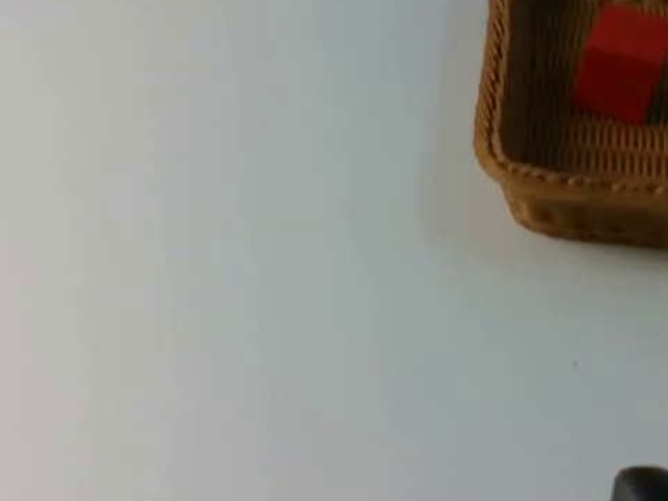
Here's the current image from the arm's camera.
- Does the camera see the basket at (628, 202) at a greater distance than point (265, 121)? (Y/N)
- N.
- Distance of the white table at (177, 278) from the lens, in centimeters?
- The white table at (177, 278) lies at roughly 52 cm from the camera.
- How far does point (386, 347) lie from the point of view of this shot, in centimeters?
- Point (386, 347) has a depth from the camera of 48 cm.
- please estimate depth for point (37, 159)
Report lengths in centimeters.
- The camera is separated from point (37, 159) by 59 cm.
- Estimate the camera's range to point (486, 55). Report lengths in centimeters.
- From where the picture was taken, point (486, 55) is about 55 cm away.
